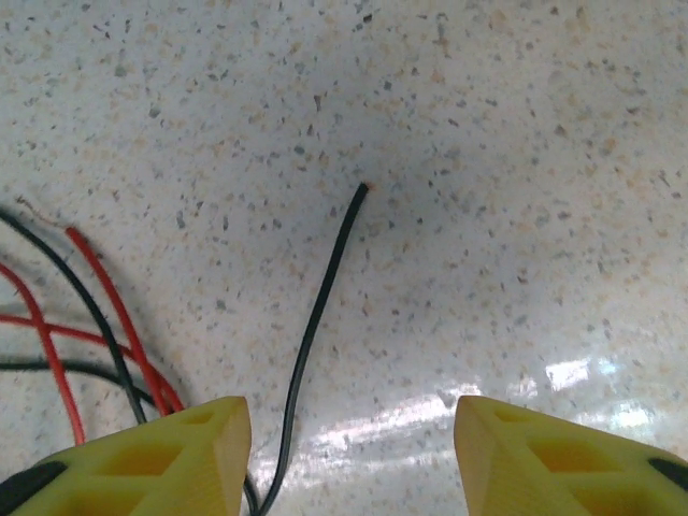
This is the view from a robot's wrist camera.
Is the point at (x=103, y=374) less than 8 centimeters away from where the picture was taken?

no

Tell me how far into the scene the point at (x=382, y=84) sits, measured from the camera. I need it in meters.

It's about 0.126 meters away.

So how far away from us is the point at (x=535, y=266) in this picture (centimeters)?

Looks like 12.7 centimeters.

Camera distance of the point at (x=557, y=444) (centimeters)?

It's about 7.1 centimeters away.

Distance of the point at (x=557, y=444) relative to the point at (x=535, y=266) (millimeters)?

Roughly 67 millimeters in a straight line.

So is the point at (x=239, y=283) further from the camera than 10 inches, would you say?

no

